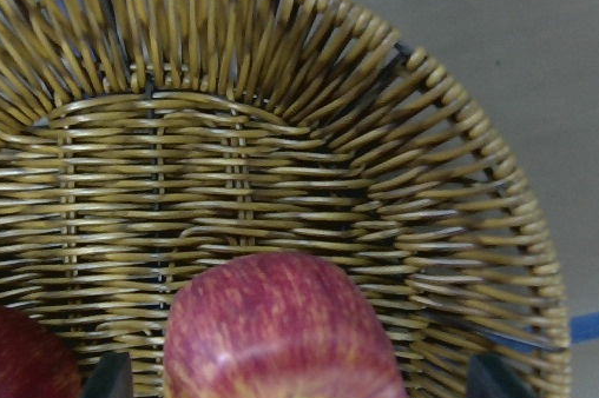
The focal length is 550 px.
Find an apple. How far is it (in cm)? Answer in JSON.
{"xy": [282, 378], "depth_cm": 14.4}
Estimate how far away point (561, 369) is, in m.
0.168
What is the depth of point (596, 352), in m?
0.212
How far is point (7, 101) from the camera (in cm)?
19.6
